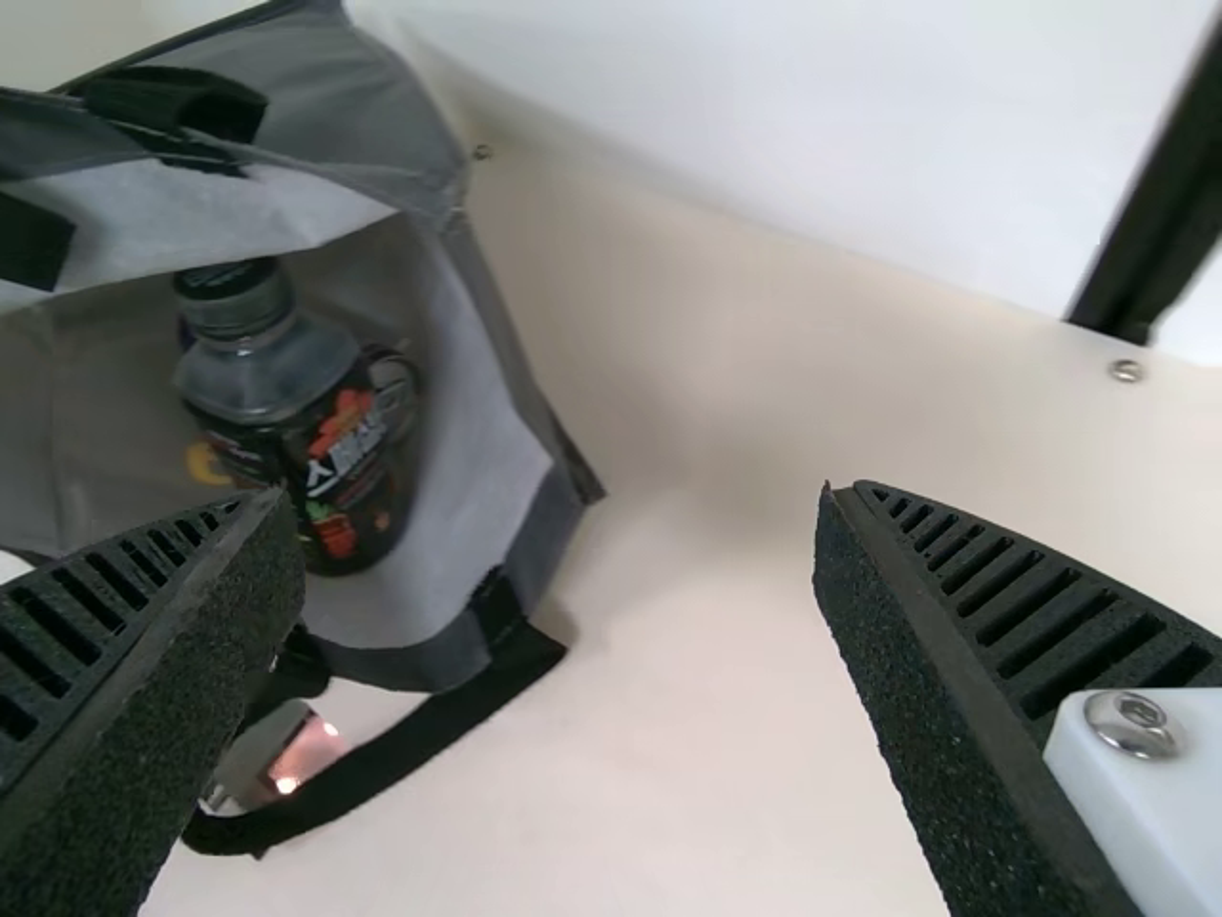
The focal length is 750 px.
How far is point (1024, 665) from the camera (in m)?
0.075
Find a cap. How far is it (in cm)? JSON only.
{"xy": [231, 300], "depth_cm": 28.1}
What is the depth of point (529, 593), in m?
0.332
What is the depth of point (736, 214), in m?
0.476
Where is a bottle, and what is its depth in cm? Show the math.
Location: (273, 381)
Opposite edges: (220, 456), (363, 357)
Size in pixels = √((363 − 220)² + (456 − 357)²) = 174 px
Real size ≈ 7.3 cm
Distance from the camera = focal length × real size ÷ size in pixels = 750 × 7.3 ÷ 174 = 31.5 cm
